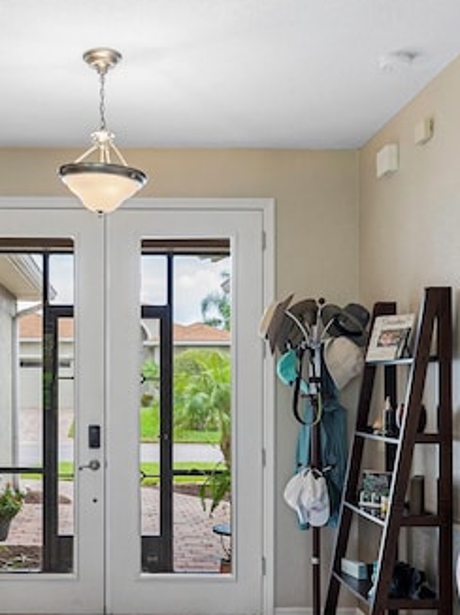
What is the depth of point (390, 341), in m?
3.45
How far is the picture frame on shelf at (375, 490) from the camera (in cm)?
354.1
